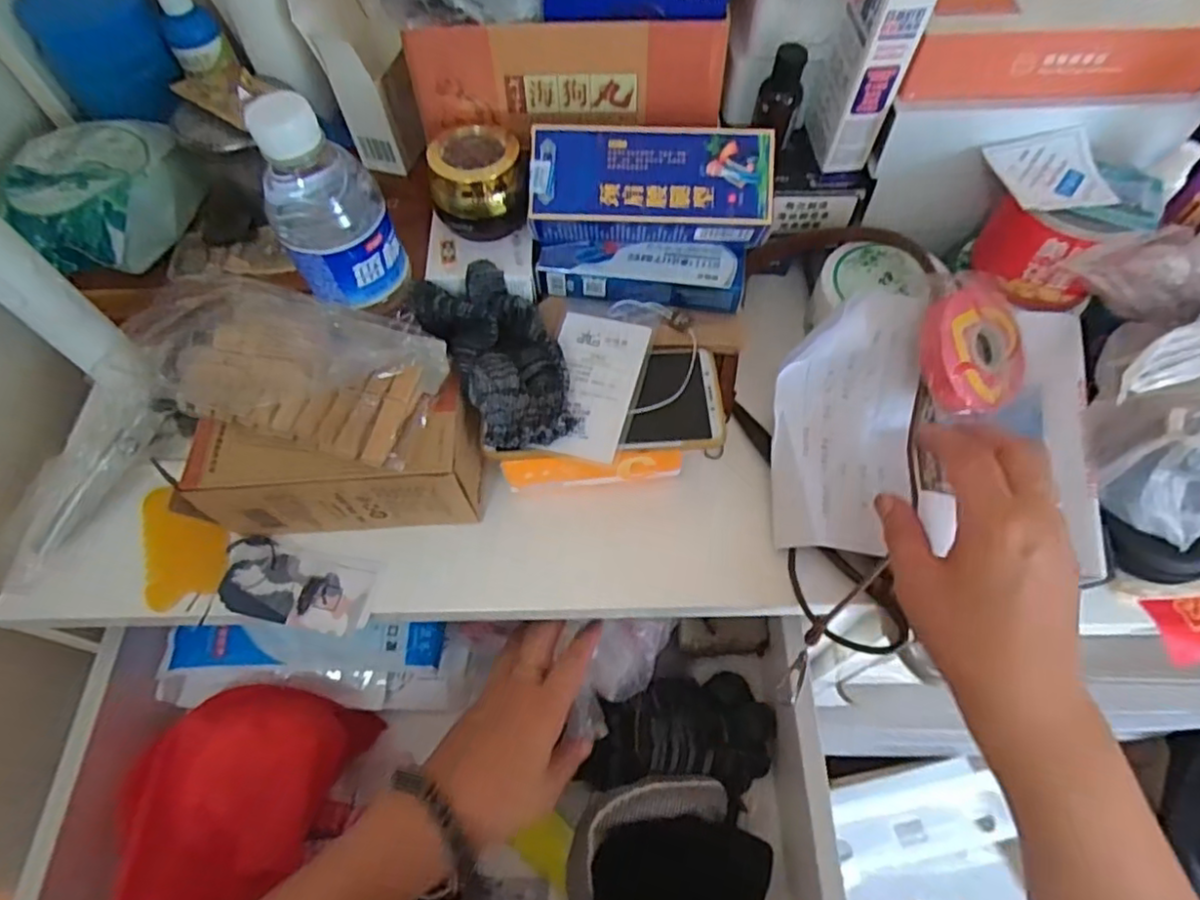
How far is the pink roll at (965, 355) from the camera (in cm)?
42.2
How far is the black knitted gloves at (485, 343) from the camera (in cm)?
41.4
